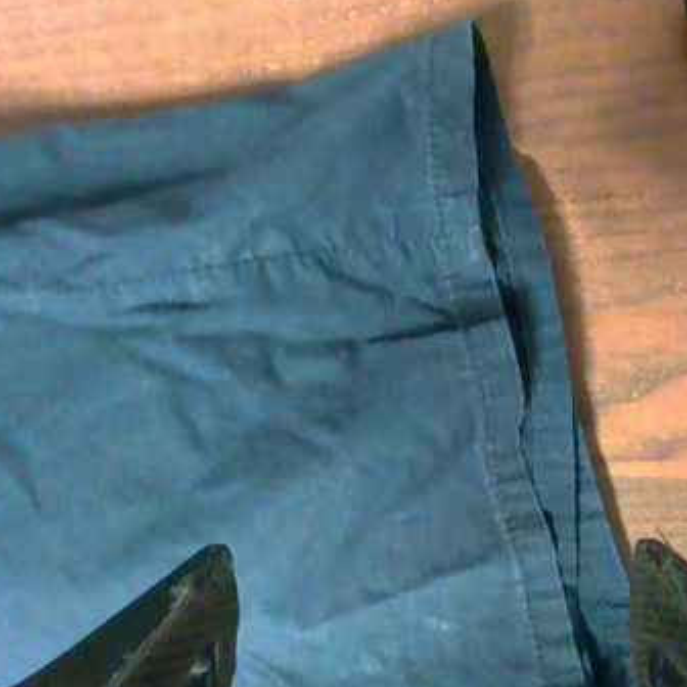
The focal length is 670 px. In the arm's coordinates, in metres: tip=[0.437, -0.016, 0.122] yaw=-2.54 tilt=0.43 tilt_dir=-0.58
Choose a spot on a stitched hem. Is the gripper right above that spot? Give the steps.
Stitched hem: pixel (493, 397)
Going straight down, the gripper lands at: (495, 442)
Error right in the picture ≈ -0.001 m
Error up in the picture ≈ 0.016 m
Picture right, in the arm's axes = (cos(yaw), sin(yaw)) = (cos(-2.54), sin(-2.54)) = (-0.824, -0.566)
Picture up, in the arm's axes = (-sin(yaw), cos(yaw)) = (0.566, -0.824)
Move = error right × picture right + error up × picture up = -0.001 × (-0.824, -0.566) + 0.016 × (0.566, -0.824) = (0.010, -0.013) m
New position = tip + move = (0.437, -0.016) + (0.010, -0.013) = (0.447, -0.029) m
Distance to move = √(0.010² + (-0.013)²) = 0.016 m
Lined up (within 0.02 m)? 0.016 < 0.02, so yes
